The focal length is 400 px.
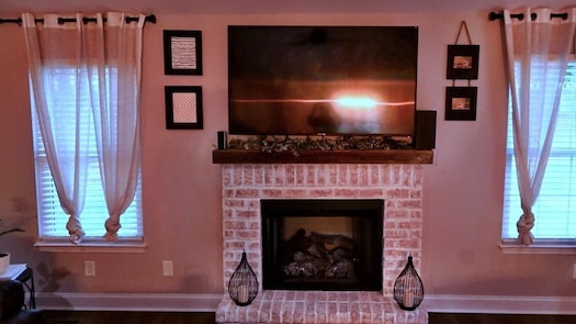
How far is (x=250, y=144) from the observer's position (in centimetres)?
297

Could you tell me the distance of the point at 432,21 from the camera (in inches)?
111

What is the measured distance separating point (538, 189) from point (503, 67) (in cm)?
91

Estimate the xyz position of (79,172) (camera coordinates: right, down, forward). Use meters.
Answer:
(-1.51, 0.08, 3.04)

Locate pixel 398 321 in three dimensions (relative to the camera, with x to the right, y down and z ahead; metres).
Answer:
(0.76, 1.09, 2.76)

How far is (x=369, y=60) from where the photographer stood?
2.86 metres

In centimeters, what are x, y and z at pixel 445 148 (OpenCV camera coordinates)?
(118, -10, 293)

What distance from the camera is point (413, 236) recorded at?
9.58ft

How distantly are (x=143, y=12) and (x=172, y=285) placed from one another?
2.06m

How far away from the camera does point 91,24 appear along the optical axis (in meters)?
2.92

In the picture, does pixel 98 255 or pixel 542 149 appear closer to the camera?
pixel 542 149

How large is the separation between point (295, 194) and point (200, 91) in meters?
1.04

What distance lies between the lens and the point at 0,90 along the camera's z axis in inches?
122

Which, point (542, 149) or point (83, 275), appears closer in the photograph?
point (542, 149)

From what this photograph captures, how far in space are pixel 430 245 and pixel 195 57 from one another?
2253mm

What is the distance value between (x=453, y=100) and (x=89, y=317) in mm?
3156

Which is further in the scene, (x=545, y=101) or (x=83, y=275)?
(x=83, y=275)

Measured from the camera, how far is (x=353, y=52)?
2.86m

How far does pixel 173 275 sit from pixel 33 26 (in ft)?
6.76

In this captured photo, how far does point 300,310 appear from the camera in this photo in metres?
2.85

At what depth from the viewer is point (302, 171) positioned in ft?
9.65
